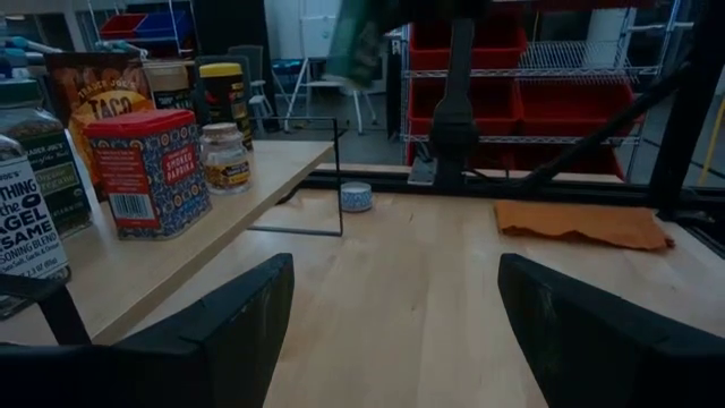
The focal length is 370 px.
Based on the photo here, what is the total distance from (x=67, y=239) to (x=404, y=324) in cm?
30.7

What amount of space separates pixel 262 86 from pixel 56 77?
3312mm

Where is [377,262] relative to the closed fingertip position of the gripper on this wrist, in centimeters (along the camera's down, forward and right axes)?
(5.6, 39.6, 0.8)

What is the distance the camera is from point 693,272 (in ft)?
1.501

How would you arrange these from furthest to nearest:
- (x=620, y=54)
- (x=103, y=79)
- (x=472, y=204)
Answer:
(x=620, y=54), (x=472, y=204), (x=103, y=79)

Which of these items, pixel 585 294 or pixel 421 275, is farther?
pixel 421 275

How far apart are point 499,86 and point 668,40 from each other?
39.72 inches

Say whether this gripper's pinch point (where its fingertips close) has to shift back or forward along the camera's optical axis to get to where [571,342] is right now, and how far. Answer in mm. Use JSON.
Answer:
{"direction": "back", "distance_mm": 34}

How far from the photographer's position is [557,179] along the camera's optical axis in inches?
29.13

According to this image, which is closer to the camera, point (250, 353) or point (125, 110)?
point (250, 353)

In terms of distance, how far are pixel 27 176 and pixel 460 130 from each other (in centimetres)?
59.1

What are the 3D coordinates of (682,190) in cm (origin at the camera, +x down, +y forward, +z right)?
(-3.0, 64.7, 56.7)

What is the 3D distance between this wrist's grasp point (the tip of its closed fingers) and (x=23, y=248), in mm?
204

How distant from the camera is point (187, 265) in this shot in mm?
234

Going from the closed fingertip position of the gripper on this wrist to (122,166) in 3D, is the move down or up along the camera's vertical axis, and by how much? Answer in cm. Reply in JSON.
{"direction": "up", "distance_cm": 4.7}

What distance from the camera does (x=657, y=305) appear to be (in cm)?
40.4

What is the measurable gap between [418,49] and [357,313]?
1.725 metres

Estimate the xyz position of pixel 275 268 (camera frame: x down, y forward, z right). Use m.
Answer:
(0.015, 0.094, -0.023)

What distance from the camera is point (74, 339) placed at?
0.159 meters

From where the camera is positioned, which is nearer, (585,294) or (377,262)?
(585,294)

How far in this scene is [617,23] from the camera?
6.660 feet

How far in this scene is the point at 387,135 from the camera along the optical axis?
3877 mm

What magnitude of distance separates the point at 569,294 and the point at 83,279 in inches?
10.12

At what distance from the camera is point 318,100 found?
436.4 centimetres

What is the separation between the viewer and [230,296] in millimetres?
76

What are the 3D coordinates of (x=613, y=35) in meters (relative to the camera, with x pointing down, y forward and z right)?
(-0.978, 2.059, 1.411)

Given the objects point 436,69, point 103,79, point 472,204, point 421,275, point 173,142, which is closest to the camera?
point 173,142
